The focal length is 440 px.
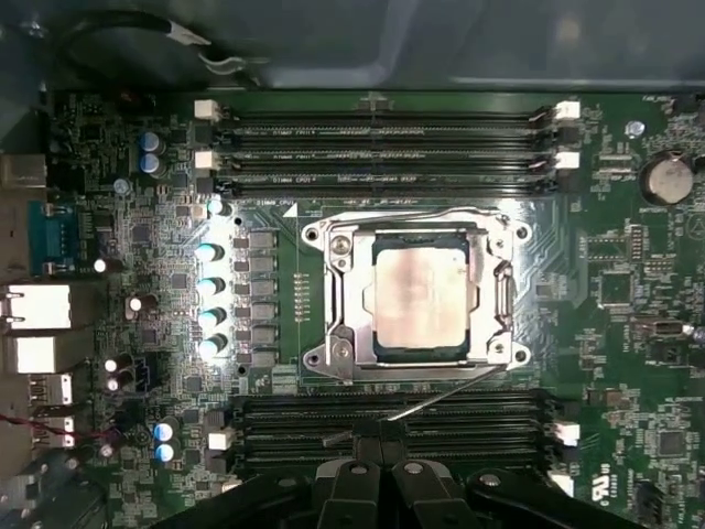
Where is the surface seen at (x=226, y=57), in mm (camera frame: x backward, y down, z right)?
(-169, -83, -49)

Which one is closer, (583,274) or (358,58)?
(358,58)

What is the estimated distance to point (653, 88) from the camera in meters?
0.195

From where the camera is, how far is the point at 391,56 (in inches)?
6.63

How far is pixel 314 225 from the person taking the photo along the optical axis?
0.194m

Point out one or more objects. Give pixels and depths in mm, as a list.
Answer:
- thin retention lever [441,398]: 200 mm
- motherboard [121,166]: 191 mm
- cpu [420,300]: 191 mm

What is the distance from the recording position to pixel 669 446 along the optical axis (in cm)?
20.8

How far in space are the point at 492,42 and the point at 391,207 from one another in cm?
7.5

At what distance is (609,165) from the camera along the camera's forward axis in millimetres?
200

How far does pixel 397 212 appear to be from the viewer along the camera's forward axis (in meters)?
0.195

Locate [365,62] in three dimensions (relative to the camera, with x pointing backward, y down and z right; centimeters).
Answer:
(-17.6, -8.4, 0.5)

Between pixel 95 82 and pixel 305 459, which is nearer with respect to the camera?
pixel 95 82

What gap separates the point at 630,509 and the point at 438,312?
138mm

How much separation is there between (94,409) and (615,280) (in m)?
0.246

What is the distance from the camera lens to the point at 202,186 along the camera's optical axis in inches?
6.87

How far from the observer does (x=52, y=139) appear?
0.184 meters

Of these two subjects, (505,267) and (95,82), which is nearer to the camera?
(95,82)

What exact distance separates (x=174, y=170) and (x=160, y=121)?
0.87 inches
